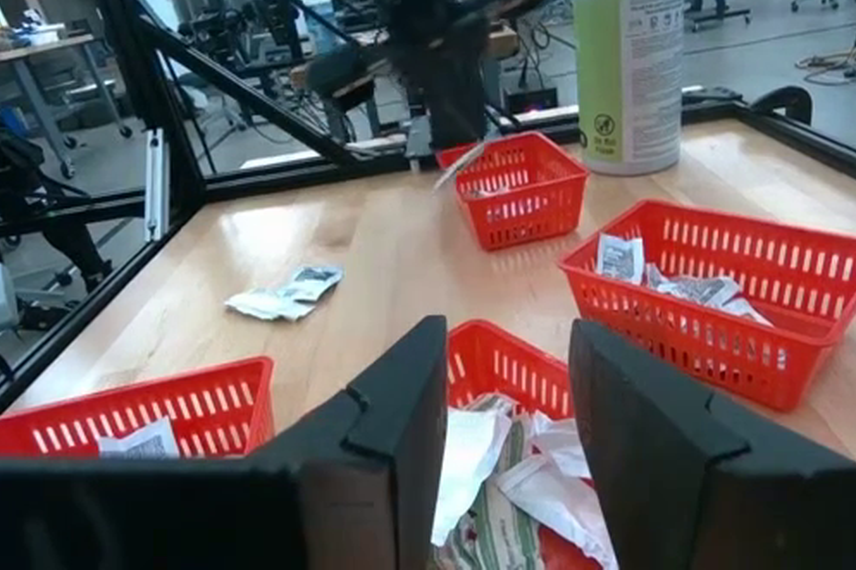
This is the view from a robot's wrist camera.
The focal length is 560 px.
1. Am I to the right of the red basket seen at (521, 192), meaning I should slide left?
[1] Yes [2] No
2
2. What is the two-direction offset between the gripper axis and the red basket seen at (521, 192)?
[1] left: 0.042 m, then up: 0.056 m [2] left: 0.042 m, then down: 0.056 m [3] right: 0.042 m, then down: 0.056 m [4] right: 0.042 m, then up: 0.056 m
3
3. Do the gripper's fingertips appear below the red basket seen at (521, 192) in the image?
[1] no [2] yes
2
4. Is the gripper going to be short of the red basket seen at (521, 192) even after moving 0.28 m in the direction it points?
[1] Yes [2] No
1
